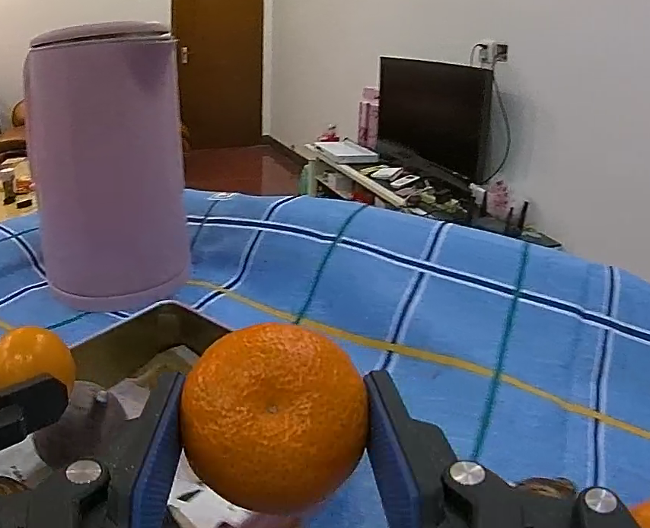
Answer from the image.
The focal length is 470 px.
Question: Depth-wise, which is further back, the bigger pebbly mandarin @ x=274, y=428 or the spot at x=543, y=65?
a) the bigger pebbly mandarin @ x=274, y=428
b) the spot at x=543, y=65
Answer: b)

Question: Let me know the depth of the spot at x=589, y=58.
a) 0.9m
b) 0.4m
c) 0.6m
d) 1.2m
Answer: d)

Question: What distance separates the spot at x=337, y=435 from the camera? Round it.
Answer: 0.1m.

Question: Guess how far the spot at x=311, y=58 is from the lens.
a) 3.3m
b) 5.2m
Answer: a)

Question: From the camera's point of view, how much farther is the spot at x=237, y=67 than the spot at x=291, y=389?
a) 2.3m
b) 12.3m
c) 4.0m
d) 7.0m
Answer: c)

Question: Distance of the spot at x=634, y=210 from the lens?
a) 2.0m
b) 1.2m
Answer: b)

